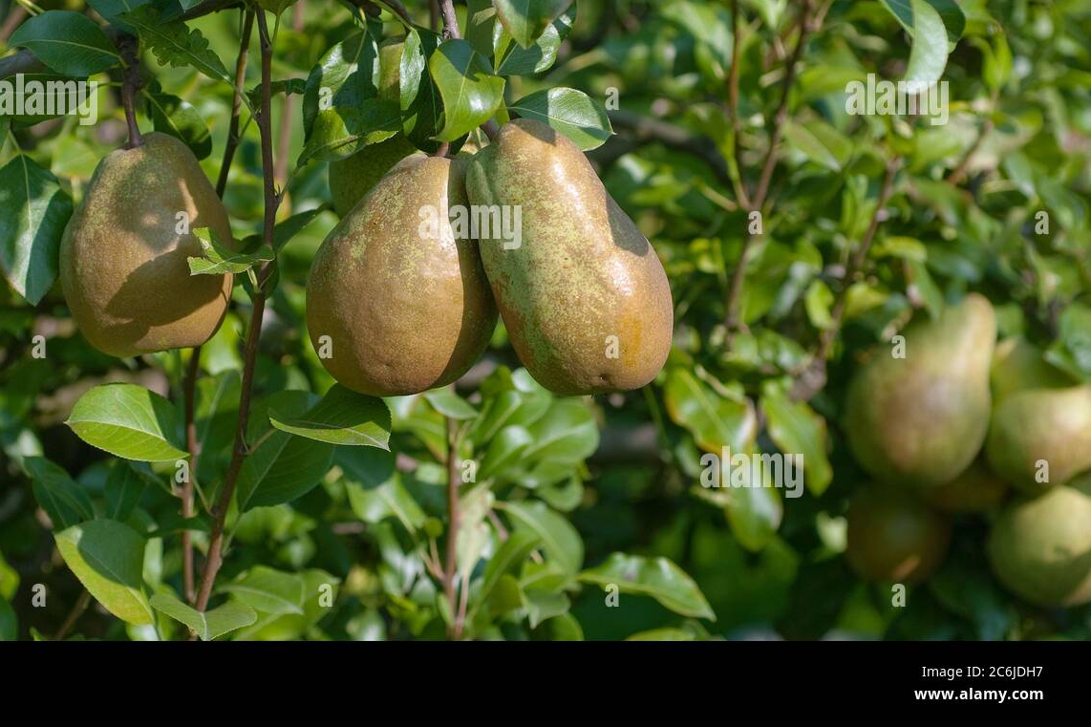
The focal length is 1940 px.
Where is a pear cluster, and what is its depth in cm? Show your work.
Position in the image: (475, 276)
Edges: (309, 279), (661, 271)
Span in the image = √((661 − 309)² + (279 − 271)²) = 352 px
Actual span ≈ 11.9 cm
Depth = focal length × actual span ÷ span in the image = 1940 × 11.9 ÷ 352 = 65.6 cm
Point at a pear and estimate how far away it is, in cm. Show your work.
Position in the image: (568, 267)
Edges: (503, 127), (628, 388)
Span in the image = √((628 − 503)² + (388 − 127)²) = 289 px
Actual span ≈ 9.7 cm
Depth = focal length × actual span ÷ span in the image = 1940 × 9.7 ÷ 289 = 65.1 cm
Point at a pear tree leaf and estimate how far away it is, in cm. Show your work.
Position in the image: (27, 225)
Edges: (24, 154), (31, 304)
Span in the image = √((31 − 24)² + (304 − 154)²) = 150 px
Actual span ≈ 5.6 cm
Depth = focal length × actual span ÷ span in the image = 1940 × 5.6 ÷ 150 = 72.4 cm
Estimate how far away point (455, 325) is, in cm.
66.0
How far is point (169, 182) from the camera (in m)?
0.715
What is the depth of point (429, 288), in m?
0.652
